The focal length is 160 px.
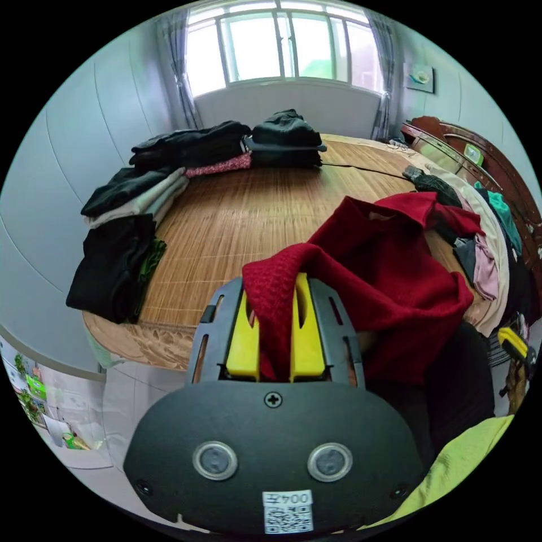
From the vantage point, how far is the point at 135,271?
1.243ft

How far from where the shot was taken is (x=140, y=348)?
36.4cm

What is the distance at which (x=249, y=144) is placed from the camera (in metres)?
0.680

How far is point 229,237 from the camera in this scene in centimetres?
51.2

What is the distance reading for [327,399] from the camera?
0.045 meters

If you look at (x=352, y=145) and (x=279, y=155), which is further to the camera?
(x=352, y=145)

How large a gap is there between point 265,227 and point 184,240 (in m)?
0.304

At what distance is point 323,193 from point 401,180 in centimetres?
74.2

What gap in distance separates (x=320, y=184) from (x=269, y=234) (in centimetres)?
42.7

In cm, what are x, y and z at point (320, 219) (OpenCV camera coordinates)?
(16.7, -20.2, 53.2)

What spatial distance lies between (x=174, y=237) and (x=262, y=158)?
0.646m

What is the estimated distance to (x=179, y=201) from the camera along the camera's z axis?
697 millimetres

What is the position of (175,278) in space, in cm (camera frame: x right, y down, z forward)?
(-30.2, 0.5, 43.5)

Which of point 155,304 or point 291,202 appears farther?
point 291,202

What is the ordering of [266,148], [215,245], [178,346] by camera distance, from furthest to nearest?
[266,148] > [215,245] > [178,346]

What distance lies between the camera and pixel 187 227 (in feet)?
1.863

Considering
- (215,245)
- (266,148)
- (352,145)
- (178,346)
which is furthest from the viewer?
(352,145)

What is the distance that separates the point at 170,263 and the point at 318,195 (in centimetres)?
64.3

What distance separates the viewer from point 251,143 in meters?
0.677

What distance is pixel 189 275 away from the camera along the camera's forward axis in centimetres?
43.7

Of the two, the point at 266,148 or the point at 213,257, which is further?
the point at 266,148

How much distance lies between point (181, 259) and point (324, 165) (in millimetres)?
964

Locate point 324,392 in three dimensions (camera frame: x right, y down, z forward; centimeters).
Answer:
(1.9, 4.2, 4.7)
